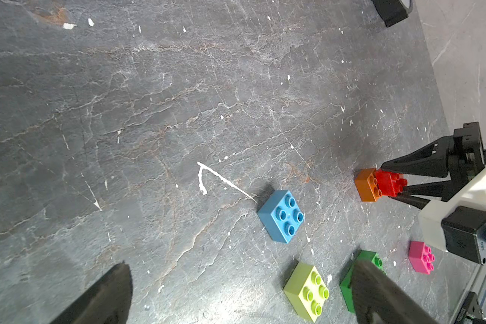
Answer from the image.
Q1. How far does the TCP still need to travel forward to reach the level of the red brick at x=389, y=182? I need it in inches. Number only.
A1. 8.0

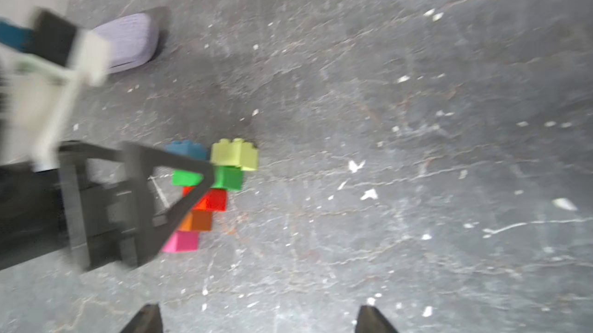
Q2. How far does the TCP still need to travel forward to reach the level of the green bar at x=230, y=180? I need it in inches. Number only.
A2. 7.1

